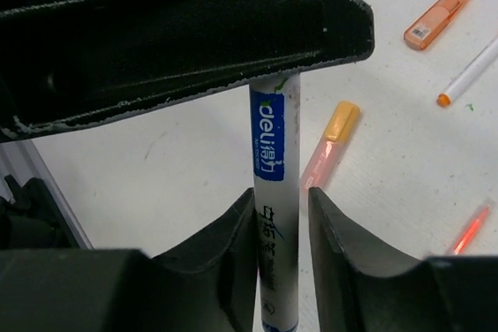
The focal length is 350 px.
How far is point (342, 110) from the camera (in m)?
0.344
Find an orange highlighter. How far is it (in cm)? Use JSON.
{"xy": [430, 25], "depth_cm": 34.9}
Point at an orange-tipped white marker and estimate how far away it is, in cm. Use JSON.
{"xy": [477, 66], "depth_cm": 32.4}
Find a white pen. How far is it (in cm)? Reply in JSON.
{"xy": [275, 95], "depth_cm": 9.0}
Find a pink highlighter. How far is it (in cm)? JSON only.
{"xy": [326, 156], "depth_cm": 33.6}
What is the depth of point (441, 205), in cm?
29.8
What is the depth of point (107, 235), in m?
0.400
